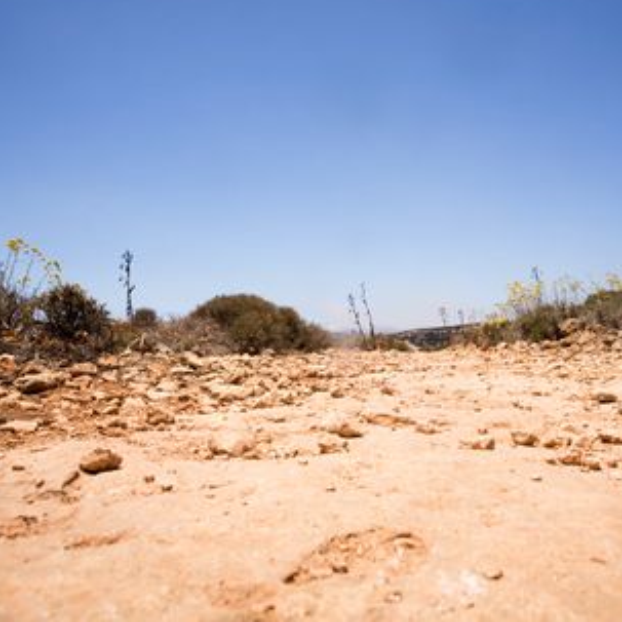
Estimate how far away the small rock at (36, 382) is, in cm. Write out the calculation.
Endpoints: (15, 386), (63, 379)
True span ≈ 41.3 cm
Span in pixels = √((63 − 15)² + (386 − 379)²) = 49 px
Focal length ≈ 540 px
Depth = focal length × true span ÷ span in pixels = 540 × 41.3 ÷ 49 = 455.1 cm
